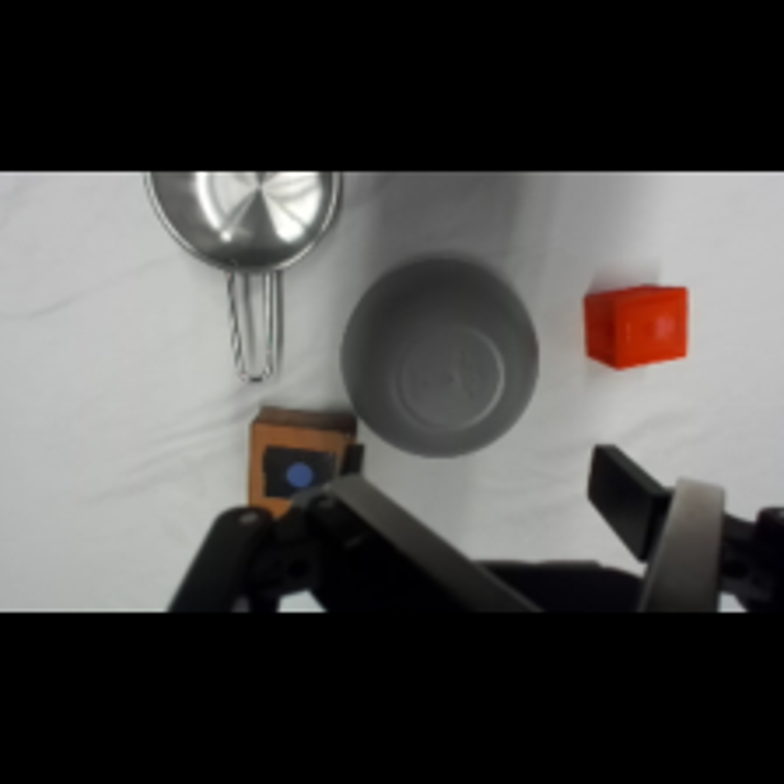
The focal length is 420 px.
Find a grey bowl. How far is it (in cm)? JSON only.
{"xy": [439, 355], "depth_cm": 32.8}
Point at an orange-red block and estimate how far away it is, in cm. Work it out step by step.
Pixel: (635, 327)
Endpoints: (637, 288), (637, 365)
Apparent size = 365 - 288 = 77 px
Real size ≈ 6.3 cm
Distance from the camera = focal length · real size / apparent size = 420 · 6.3 / 77 = 34.4 cm
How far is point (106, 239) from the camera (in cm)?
35.2
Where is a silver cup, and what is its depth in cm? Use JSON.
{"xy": [246, 215], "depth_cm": 34.5}
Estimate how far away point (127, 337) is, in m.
0.373
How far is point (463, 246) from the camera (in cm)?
36.7
